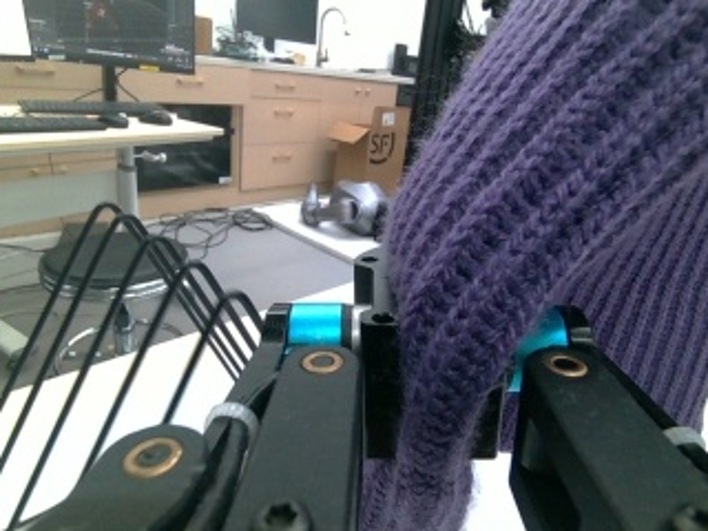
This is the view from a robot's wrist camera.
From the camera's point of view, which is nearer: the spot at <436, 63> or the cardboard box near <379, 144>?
spot at <436, 63>
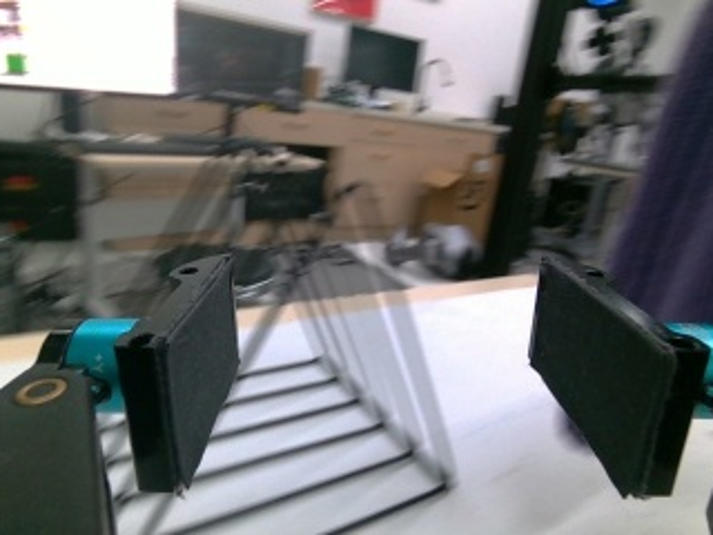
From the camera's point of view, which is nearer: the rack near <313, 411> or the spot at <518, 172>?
rack near <313, 411>
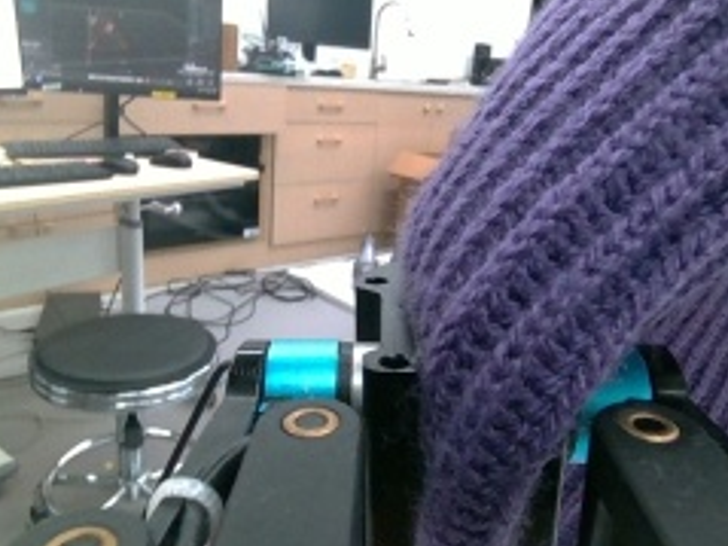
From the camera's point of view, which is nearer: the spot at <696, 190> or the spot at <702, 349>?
spot at <696, 190>
